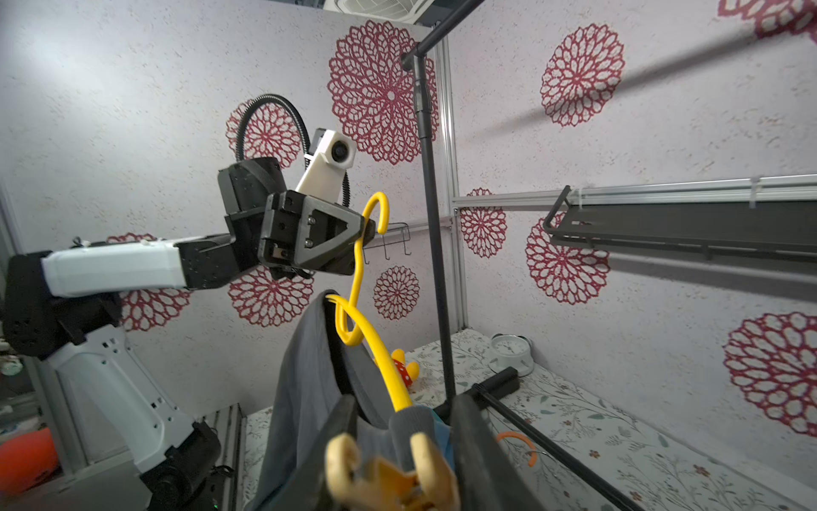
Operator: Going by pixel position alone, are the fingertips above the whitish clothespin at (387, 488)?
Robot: Yes
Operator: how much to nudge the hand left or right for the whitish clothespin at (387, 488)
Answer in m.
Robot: Left: 0.005 m
